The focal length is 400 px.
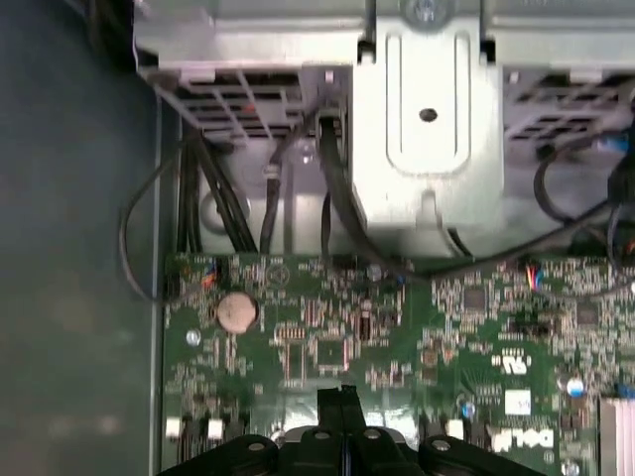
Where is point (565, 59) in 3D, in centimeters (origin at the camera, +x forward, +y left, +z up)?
(12.7, -8.1, 6.0)

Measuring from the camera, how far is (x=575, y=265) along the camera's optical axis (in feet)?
0.66

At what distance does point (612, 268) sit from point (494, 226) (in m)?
0.06

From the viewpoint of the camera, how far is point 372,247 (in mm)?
146

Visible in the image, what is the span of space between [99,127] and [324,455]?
0.14m

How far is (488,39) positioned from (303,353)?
0.523ft

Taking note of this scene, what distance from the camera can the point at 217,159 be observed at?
22.8 centimetres

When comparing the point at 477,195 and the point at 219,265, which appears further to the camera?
the point at 219,265

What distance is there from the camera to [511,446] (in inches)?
7.87

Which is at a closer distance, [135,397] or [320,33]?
[320,33]

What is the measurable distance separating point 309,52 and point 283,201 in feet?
0.34

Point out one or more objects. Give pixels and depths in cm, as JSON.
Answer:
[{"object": "silvery sheet-metal drive cage", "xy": [428, 120], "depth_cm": 12.7}]

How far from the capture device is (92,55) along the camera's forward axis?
5.85 inches

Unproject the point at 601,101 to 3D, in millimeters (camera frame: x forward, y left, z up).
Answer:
(156, -115, 56)

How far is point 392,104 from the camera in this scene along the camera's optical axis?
4.96 inches

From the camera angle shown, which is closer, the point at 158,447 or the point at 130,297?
the point at 130,297

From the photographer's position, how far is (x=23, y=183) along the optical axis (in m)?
0.12

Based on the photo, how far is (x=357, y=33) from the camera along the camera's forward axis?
0.422 ft
